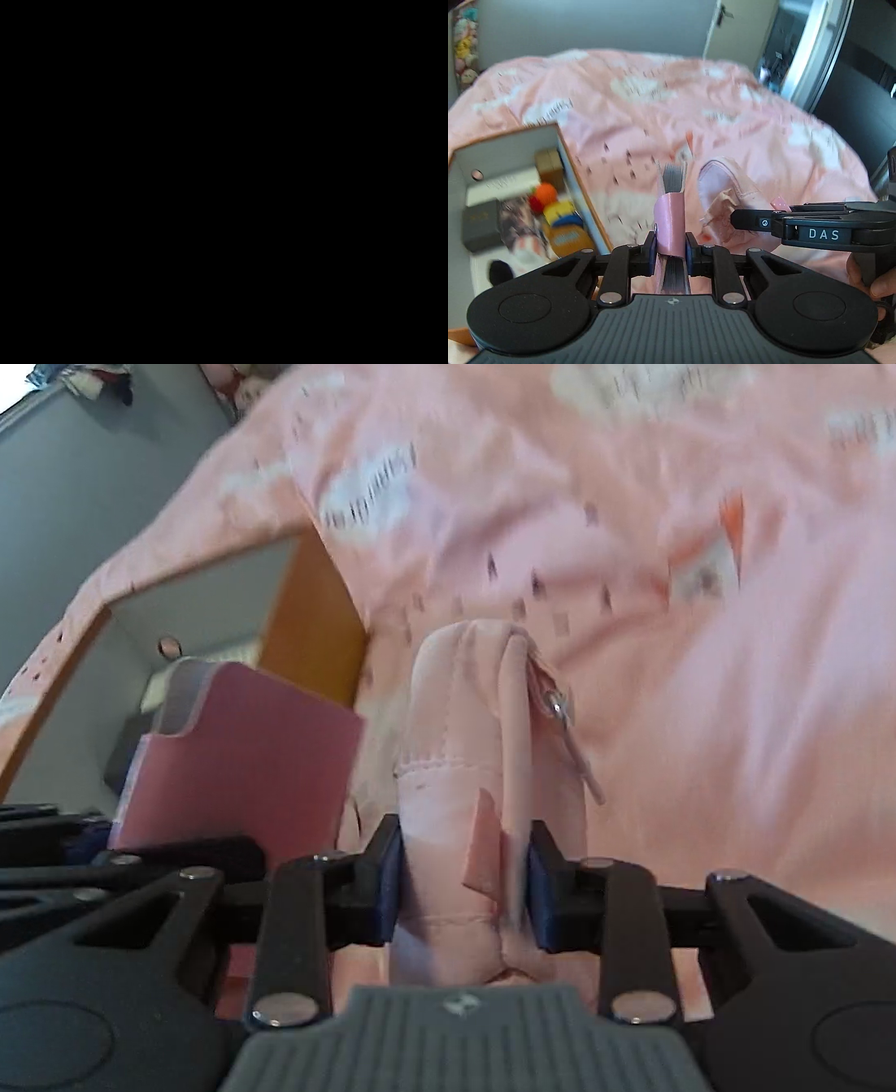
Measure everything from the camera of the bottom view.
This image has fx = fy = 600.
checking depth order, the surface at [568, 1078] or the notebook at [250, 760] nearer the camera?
surface at [568, 1078]

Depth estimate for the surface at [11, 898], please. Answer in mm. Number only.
110

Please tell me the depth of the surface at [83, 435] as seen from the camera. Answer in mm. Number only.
1505

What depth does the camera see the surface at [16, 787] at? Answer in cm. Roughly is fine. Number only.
35

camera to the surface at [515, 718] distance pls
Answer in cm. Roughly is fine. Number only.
14

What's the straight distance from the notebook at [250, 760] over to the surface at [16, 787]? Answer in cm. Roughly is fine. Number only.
29

